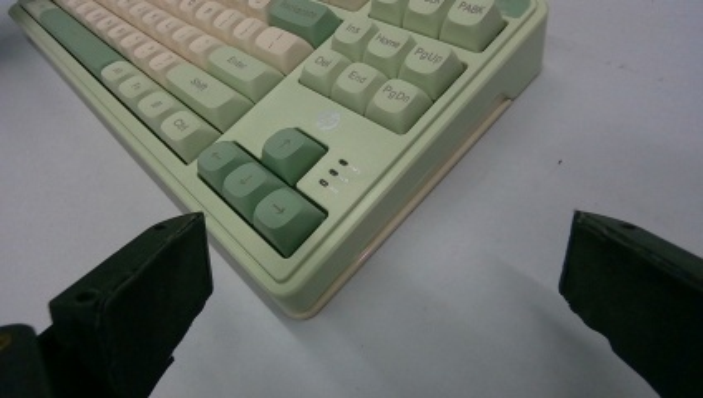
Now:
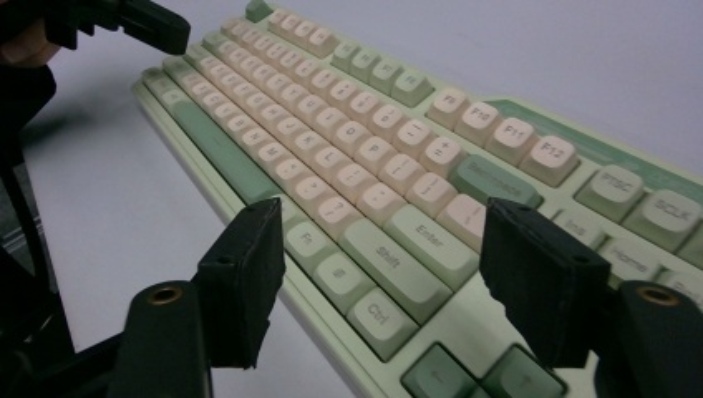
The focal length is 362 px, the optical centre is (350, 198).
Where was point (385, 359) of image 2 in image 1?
[188, 161]
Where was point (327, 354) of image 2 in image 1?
[161, 185]
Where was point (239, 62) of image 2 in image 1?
out of view
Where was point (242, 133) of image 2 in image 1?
[97, 22]
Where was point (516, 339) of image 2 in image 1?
[295, 123]
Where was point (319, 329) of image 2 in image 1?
[138, 152]
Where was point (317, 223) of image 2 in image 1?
[151, 77]
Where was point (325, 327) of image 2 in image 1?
[143, 149]
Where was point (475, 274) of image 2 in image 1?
[273, 86]
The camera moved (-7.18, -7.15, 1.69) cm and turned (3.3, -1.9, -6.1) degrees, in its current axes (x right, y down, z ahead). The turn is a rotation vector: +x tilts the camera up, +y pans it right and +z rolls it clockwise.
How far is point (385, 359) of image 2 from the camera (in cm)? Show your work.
Same point in image 1: (188, 161)
Lens distortion: small
Without the rotation = (188, 161) rotated by (-3.3, 1.9, 6.1) degrees = (207, 166)
Shift in y = 166 - 359 = -193 px
Pixels from centre = 166 - 198 = -32 px
Depth = (focal length · move down - pixels from centre · move ahead) / shift = (362 · (-7.15) - (-32) · 1.69) / (-193) = (-2588.3 - (-54.08)) / (-193) = -2534.22 / (-193) = 13.1 cm
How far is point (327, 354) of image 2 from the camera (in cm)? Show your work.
Same point in image 1: (161, 185)
Lens distortion: small
Without the rotation = (161, 185) rotated by (-3.3, 1.9, 6.1) degrees = (178, 187)
Shift in y = 187 - 354 = -167 px
Pixels from centre = 187 - 198 = -11 px
Depth = (focal length · move down - pixels from centre · move ahead) / shift = (362 · (-7.15) - (-11) · 1.69) / (-167) = (-2588.3 - (-18.59)) / (-167) = -2569.71 / (-167) = 15.4 cm
